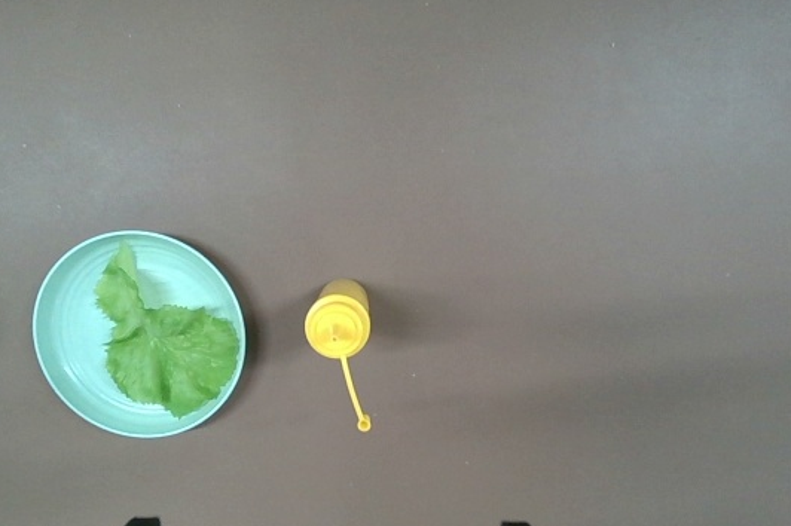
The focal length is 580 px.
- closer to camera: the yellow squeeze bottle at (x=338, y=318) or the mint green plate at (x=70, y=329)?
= yellow squeeze bottle
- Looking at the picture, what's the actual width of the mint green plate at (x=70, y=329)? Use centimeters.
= 19.9
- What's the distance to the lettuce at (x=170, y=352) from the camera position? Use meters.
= 0.550
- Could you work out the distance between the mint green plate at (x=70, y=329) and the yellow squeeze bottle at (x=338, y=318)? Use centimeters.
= 30.2
